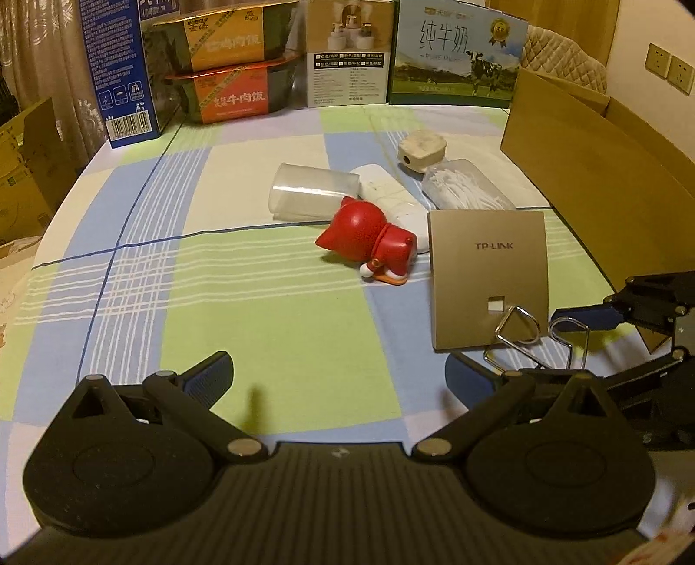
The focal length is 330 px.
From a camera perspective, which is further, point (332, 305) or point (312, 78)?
point (312, 78)

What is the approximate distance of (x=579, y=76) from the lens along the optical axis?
1.787 feet

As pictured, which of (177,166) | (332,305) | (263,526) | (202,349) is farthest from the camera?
(177,166)

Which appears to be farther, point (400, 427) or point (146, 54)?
point (146, 54)

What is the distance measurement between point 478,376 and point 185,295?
203 mm

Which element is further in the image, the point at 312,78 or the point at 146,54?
the point at 312,78

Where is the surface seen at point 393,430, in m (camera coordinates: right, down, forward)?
(0.030, 0.087, 0.165)

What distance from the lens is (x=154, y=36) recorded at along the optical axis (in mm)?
291

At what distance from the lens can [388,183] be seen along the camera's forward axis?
0.961ft

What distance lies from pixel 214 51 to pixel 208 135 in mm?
121

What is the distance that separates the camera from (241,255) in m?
0.25

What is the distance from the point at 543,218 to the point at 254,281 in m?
0.21

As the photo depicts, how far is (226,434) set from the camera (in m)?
0.06

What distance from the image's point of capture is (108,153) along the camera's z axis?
37.5 centimetres

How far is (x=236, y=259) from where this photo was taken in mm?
248

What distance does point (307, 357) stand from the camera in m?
0.20

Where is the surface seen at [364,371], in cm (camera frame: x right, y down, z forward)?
(1.5, 5.8, 19.0)

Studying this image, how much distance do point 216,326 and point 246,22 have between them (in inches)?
14.35

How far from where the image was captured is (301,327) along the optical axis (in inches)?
8.24

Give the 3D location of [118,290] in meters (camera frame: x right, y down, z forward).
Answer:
(-0.182, 0.013, 0.222)

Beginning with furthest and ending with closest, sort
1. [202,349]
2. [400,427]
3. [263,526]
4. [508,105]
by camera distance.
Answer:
[508,105] > [202,349] > [400,427] > [263,526]

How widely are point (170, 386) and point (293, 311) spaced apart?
135 mm

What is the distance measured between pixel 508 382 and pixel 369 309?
0.14m
